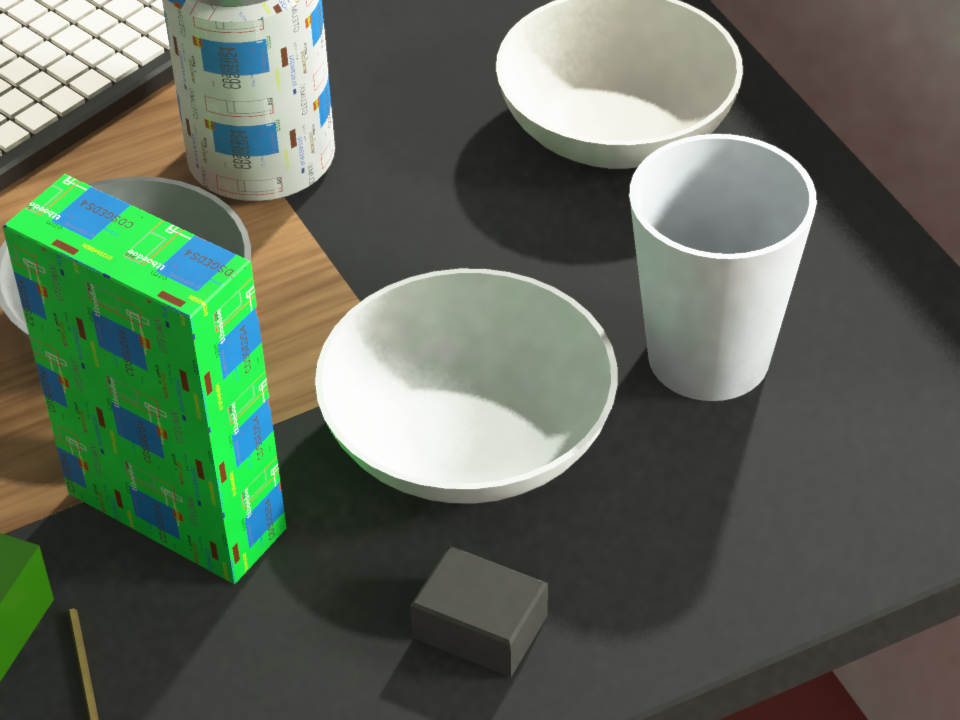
The camera sees the block at 479,610 at a depth of 88.5 cm.
Along the camera's viewing axis, the spot at 501,443 is 97.7 cm out.
The distance between the lens and the bowl at 466,384 is 100.3 cm.
distance from the block at 479,610 to the box at 151,373 is roughly 16.8 cm
The bowl at 466,384 lies at a distance from the spot at 715,1 of about 52.8 cm.
